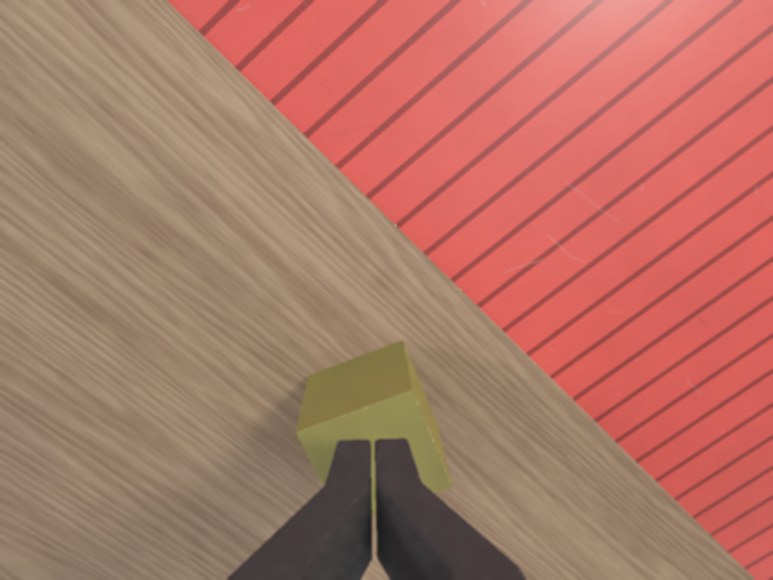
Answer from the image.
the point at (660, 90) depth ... 16 centimeters
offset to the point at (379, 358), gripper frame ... 0 centimeters right / 1 centimeter up / 5 centimeters forward
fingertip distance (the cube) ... 2 centimeters
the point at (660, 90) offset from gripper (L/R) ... 9 centimeters right
